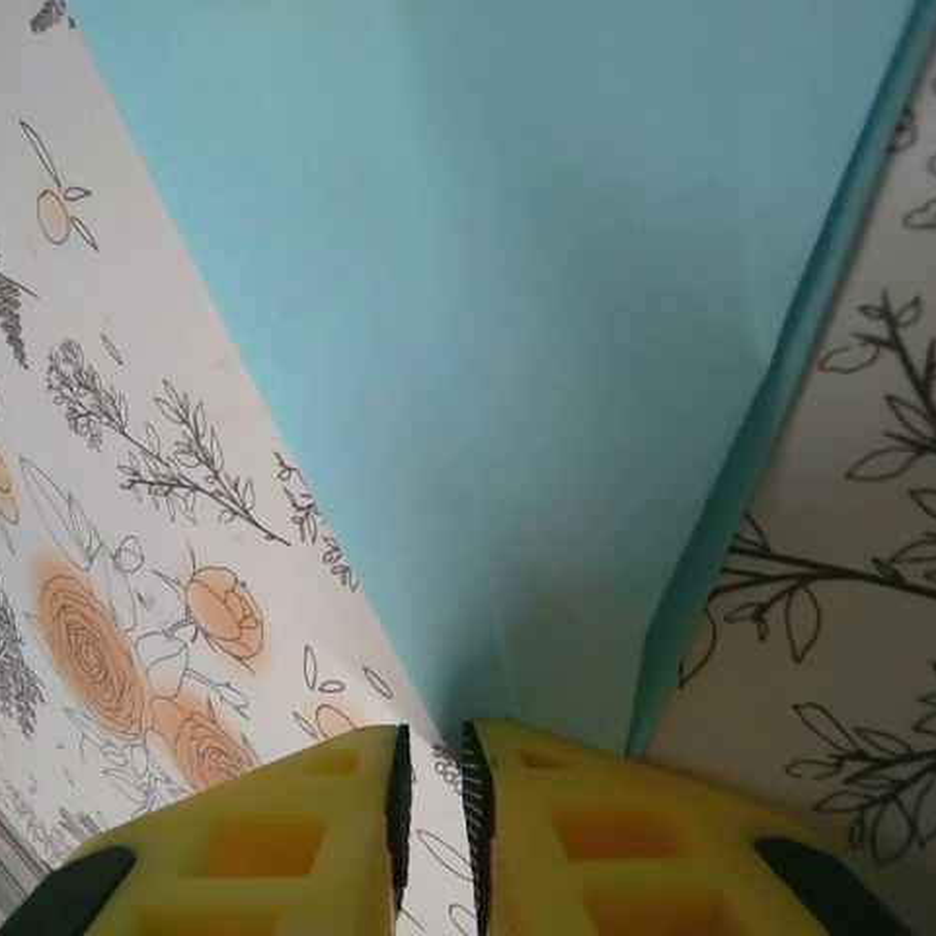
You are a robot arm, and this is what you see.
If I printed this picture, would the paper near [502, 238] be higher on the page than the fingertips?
yes

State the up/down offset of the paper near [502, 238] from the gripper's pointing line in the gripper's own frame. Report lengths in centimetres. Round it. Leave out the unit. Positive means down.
-6

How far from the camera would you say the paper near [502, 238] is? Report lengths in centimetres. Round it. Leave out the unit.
7

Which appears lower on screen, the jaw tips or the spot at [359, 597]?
the jaw tips

